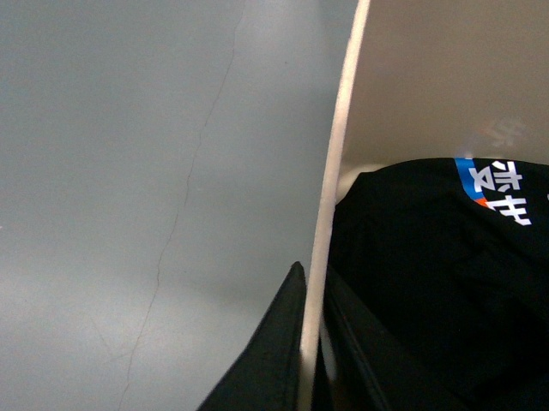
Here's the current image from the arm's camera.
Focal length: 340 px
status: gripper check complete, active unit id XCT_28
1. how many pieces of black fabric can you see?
there's just one.
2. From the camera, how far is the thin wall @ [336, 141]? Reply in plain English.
I'd say 82 mm.
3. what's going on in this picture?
a close view of a dark gripper straddling the thin edge of what looks like a cardboard box, with black fabric on one side and a cracked grey surface on the other.
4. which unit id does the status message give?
the unit id is XCT_28.
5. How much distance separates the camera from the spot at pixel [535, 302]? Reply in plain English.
Close to 230 mm.
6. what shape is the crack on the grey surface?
it's a long, thin, slightly wavy line.
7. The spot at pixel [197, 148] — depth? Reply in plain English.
It's roughly 328 mm from the lens.
